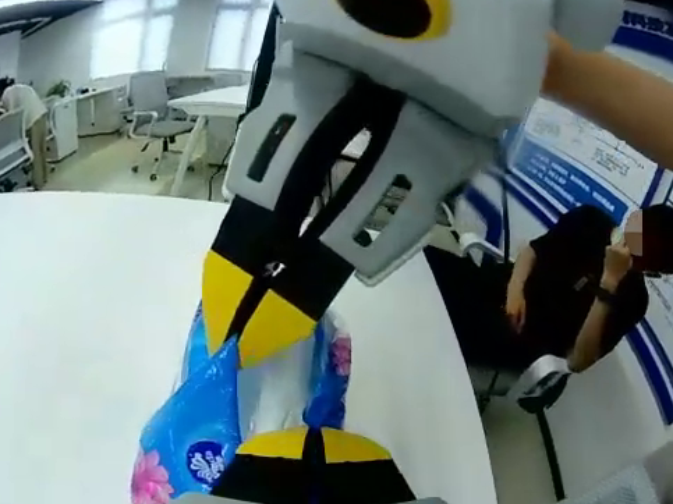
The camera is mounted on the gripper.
| additional distance the spot at 525,216 beyond the blue tissue pack at 198,415 | 1.525 m. |
| the spot at 459,373 camera depth | 0.309 m. |
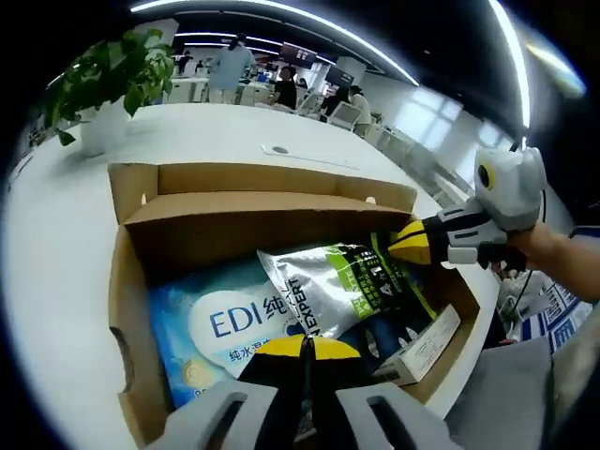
| additional distance the dark blue pack at 384,327 beyond the blue wipes pack at 225,324 | 0.029 m. |
| the spot at 425,362 camera depth | 0.115 m. |
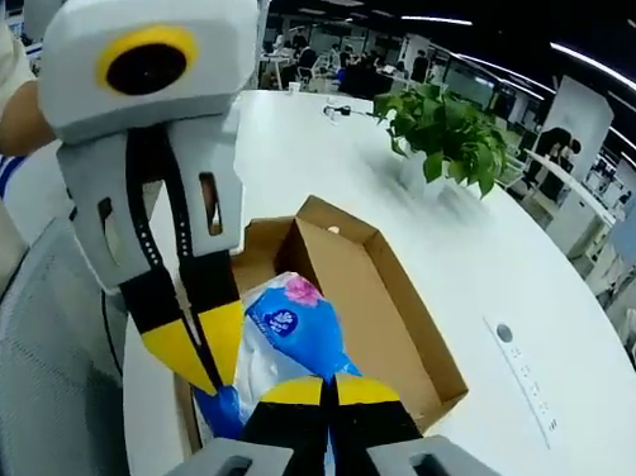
| additional distance the potted plant at 442,117 beyond the pack at 288,328 | 0.346 m. |
| the spot at 226,417 camera depth | 0.104 m. |
